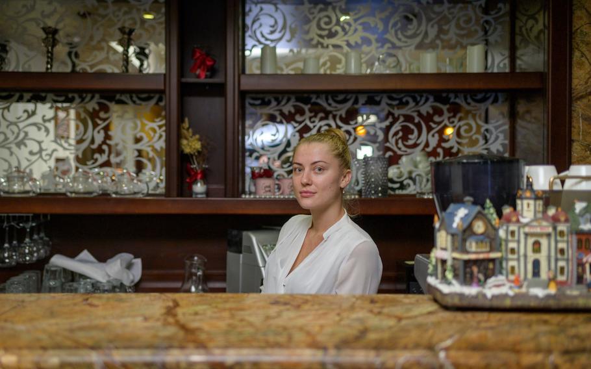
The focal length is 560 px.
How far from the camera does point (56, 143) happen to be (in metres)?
3.25

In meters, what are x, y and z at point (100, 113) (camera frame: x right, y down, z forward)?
(-1.15, -0.42, 3.27)

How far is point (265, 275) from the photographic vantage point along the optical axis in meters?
2.21

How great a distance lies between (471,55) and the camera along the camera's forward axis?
3115mm

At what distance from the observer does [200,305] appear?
1.19 m

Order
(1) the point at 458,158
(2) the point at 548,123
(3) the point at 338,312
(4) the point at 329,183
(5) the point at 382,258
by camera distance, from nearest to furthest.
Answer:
(3) the point at 338,312 → (1) the point at 458,158 → (4) the point at 329,183 → (2) the point at 548,123 → (5) the point at 382,258

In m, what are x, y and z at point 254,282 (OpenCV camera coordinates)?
(-0.21, 0.50, 2.85)

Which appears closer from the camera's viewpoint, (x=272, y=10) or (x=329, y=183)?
(x=329, y=183)

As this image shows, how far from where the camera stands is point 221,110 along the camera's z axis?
129 inches

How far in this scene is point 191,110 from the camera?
3266mm

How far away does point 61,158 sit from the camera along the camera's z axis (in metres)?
3.25

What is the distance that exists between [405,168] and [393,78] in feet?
1.90

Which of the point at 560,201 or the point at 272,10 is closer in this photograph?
the point at 560,201

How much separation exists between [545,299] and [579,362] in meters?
0.23

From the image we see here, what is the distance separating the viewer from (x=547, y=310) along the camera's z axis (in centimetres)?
114

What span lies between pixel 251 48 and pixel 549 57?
162 centimetres

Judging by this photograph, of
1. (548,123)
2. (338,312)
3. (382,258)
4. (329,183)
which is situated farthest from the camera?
(382,258)

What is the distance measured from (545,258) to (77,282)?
2507mm

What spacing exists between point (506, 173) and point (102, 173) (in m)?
2.39

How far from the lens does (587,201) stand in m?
1.31

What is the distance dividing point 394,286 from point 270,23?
1.71m

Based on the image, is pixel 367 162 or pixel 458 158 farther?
pixel 367 162

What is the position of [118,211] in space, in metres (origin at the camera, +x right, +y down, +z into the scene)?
(-0.93, 0.14, 2.91)
